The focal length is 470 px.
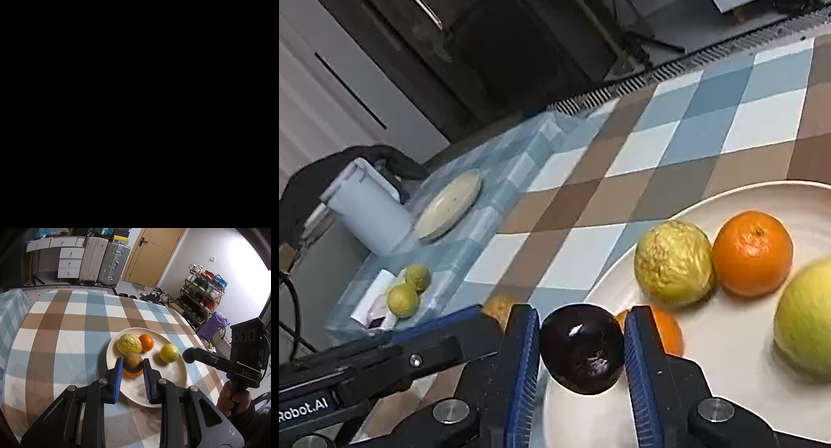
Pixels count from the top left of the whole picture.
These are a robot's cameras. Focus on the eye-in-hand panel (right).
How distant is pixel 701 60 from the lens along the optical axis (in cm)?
161.7

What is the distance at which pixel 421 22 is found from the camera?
234.0cm

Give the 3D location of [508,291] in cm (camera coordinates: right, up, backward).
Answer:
(-4.3, -6.1, -42.0)

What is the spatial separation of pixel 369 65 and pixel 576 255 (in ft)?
9.741

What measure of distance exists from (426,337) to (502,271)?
10.32 inches

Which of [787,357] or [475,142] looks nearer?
[787,357]

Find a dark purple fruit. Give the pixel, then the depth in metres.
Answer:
(582, 350), 0.119 metres

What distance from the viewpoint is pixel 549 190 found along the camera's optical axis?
0.515m

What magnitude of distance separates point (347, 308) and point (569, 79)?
4.885ft

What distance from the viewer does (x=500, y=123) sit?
2.638m

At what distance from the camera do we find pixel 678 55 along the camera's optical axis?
1.803 m

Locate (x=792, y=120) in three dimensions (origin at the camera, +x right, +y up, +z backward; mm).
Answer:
(176, 77, -313)

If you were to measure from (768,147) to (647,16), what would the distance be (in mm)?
2124

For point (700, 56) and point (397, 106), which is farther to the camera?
point (397, 106)

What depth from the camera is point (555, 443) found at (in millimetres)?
222

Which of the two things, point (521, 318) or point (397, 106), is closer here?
point (521, 318)

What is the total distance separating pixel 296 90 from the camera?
3106mm

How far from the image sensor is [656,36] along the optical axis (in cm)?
206.7
